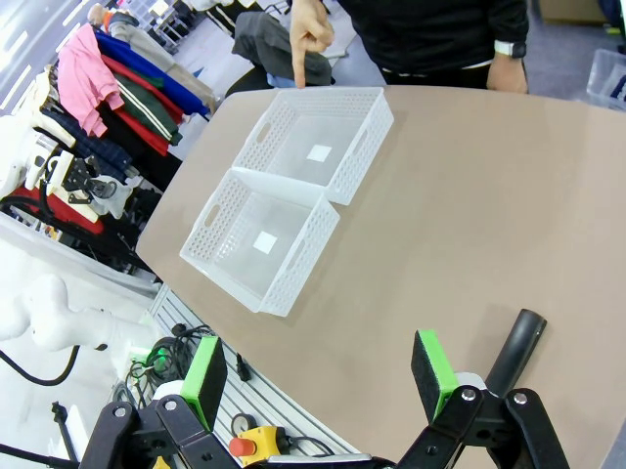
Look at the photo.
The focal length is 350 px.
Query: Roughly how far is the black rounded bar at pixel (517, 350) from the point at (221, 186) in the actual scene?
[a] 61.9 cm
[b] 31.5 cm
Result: a
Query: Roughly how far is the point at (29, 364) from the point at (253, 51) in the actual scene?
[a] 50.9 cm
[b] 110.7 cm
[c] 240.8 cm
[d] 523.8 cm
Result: c
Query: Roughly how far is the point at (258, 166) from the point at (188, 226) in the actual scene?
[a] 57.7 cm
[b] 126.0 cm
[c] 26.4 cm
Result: c
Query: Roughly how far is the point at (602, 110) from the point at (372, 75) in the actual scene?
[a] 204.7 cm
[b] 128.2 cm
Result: a
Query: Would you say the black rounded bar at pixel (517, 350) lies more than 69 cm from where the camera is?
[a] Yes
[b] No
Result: b
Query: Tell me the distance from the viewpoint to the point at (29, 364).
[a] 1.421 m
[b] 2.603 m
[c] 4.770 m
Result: a
